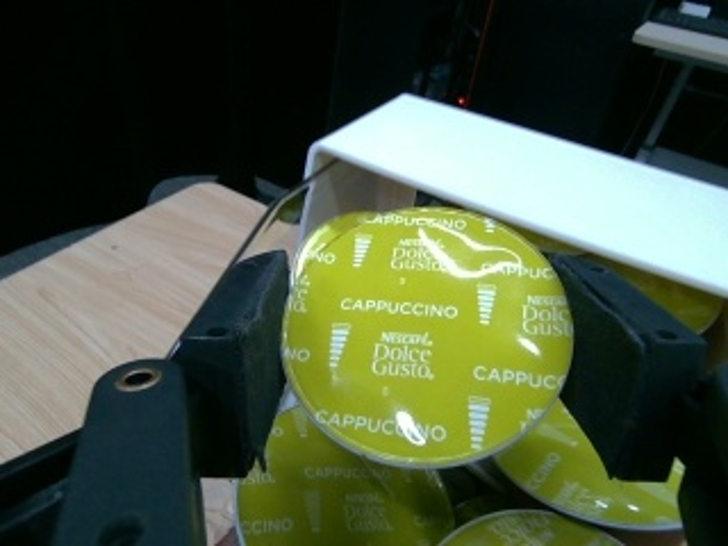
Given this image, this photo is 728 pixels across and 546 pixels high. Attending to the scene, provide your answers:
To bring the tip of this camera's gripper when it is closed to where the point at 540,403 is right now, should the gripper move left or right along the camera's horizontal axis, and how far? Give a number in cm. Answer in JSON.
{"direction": "right", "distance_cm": 1.9}

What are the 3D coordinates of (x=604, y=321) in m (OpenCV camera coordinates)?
(0.040, 0.008, 0.081)

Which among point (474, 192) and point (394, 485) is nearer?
point (394, 485)

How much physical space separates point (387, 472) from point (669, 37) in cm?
138.1

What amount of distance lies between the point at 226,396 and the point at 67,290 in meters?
0.441

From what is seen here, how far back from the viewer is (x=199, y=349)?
0.072 metres

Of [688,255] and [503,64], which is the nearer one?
[688,255]

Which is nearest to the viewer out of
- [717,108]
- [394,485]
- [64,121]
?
[394,485]

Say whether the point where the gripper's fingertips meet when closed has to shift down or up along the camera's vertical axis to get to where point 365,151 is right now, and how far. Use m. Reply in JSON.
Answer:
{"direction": "up", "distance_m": 0.047}

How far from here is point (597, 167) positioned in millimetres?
165

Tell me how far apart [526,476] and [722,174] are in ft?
6.087

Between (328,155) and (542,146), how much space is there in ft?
0.249

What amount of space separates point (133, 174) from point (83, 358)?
3.247ft

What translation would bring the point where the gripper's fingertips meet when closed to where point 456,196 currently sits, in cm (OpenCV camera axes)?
(1.5, -3.0, 2.9)

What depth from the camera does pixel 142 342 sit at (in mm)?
405

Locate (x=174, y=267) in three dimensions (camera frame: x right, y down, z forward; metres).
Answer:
(-0.184, -0.005, 0.481)

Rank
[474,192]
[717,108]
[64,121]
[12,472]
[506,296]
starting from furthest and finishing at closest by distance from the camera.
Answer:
[717,108], [64,121], [474,192], [506,296], [12,472]

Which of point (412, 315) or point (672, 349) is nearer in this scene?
point (672, 349)

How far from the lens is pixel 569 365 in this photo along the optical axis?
87 millimetres

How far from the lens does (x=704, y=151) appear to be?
5.210ft

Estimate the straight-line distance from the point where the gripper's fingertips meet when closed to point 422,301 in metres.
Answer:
0.019

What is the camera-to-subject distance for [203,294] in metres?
0.456

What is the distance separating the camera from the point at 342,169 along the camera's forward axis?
164 mm

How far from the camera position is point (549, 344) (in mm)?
88

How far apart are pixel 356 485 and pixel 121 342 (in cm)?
35.1

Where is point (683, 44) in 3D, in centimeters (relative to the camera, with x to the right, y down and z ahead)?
(73.1, -52.3, 110.7)

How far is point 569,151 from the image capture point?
17.3 cm
